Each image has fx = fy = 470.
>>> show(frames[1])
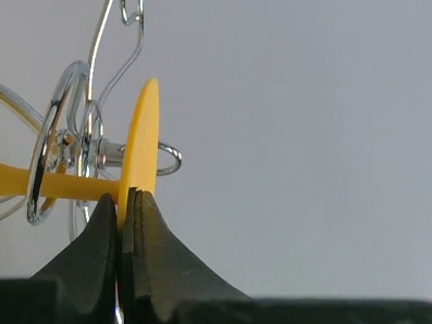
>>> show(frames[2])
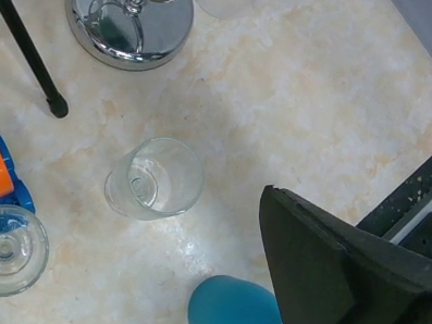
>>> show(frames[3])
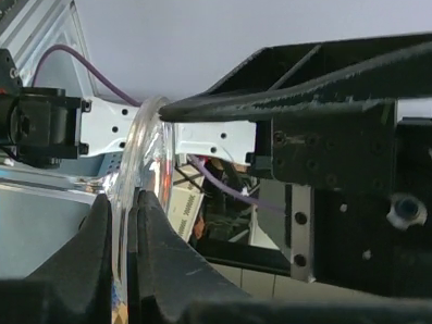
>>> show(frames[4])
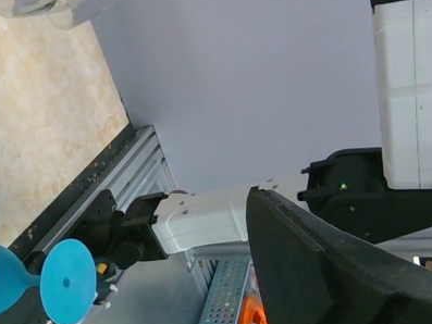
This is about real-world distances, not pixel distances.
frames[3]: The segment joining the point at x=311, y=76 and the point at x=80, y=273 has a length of 138 mm.
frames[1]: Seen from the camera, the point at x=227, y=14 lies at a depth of 644 mm.
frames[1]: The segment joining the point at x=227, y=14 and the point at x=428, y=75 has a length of 276 mm.
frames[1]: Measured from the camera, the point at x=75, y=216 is 676 mm away.
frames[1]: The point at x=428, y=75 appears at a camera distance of 676 mm.
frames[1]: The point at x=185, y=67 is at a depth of 652 mm.
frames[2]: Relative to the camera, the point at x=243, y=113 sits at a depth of 566 mm.
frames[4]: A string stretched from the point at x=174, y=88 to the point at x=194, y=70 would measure 54 mm.
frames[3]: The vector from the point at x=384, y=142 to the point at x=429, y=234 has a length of 40 mm.
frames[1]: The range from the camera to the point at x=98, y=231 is 105 mm.
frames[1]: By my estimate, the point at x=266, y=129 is 673 mm from the camera.
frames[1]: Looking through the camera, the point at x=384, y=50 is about 666 mm away.
